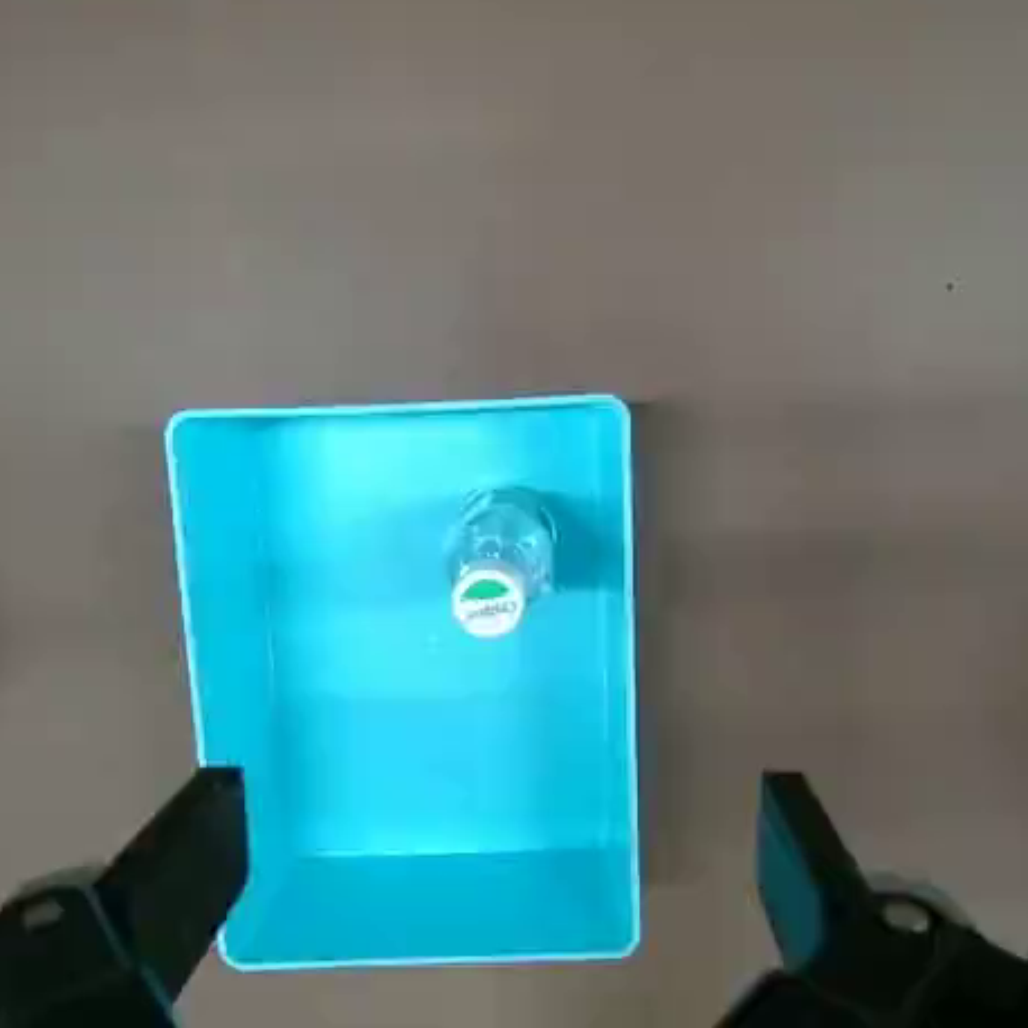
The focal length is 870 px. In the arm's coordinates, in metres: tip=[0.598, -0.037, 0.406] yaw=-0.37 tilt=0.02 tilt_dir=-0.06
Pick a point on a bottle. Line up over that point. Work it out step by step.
Bottle: pixel (501, 544)
Where the gripper would land: (536, 510)
Gap right in the picture ≈ -0.017 m
Gap up in the picture ≈ -0.006 m
Picture right, in the arm's axes = (cos(yaw), sin(yaw)) = (cos(-0.37), sin(-0.37)) = (0.932, -0.362)
Picture up, in the arm's axes = (-sin(yaw), cos(yaw)) = (0.362, 0.932)
Move = gap right × picture right + gap up × picture up = -0.017 × (0.932, -0.362) + (-0.006) × (0.362, 0.932) = (-0.018, 0.001) m
Target = tip + move = (0.598, -0.037) + (-0.018, 0.001) = (0.580, -0.036) m
Length of the move = √((-0.018)² + 0.001²) = 0.018 m
Lined up to begin with (within 0.02 m)? 0.018 < 0.02, so yes
